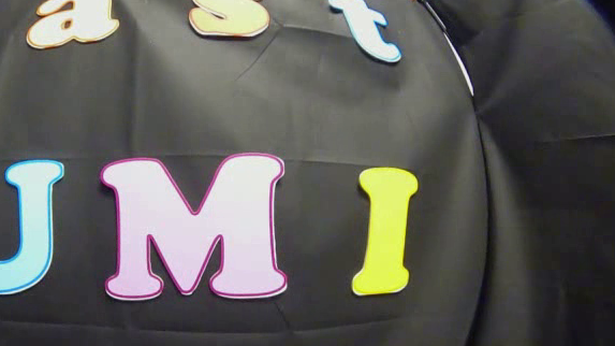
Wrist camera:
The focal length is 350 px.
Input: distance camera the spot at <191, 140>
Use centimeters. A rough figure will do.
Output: About 69 centimeters.
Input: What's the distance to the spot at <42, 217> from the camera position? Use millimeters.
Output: About 551 millimeters.
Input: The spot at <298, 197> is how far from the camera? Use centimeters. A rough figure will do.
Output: About 74 centimeters.
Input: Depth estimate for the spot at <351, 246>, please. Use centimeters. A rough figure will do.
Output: About 75 centimeters.
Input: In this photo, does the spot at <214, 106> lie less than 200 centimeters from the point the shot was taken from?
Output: Yes.
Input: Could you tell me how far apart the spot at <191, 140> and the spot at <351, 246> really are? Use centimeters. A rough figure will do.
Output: About 42 centimeters.
